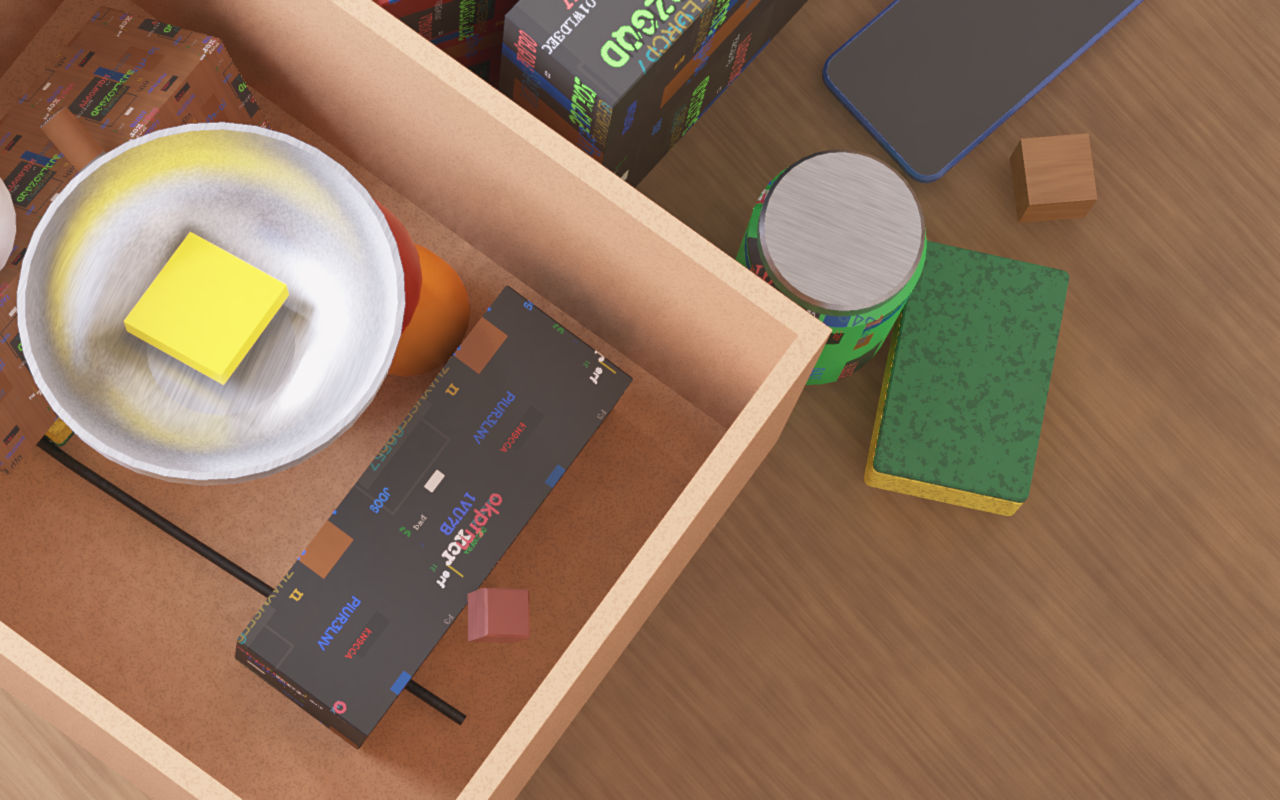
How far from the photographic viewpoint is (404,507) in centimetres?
157.3

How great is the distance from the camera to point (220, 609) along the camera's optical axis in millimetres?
1639

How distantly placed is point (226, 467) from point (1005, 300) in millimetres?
385

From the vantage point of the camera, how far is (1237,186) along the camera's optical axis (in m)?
1.72

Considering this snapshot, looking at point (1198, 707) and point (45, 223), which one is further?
point (1198, 707)

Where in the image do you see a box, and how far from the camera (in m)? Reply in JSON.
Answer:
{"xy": [431, 517], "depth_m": 1.574}

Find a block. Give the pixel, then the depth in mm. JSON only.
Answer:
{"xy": [498, 615], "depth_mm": 1551}

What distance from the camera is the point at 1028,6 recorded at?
172.0 centimetres

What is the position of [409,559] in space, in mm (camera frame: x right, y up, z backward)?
(-100, -69, -1569)

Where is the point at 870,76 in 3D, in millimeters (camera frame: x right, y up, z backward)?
(108, 152, -1708)

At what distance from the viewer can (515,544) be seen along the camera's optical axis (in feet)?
5.43

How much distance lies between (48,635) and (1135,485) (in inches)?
19.78

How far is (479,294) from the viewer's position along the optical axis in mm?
1678

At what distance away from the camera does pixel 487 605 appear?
5.086ft

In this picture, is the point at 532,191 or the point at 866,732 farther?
the point at 866,732

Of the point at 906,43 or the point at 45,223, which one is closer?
the point at 45,223

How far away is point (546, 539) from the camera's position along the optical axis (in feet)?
5.43

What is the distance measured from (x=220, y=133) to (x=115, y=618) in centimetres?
25.6

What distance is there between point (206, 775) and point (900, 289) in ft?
1.22
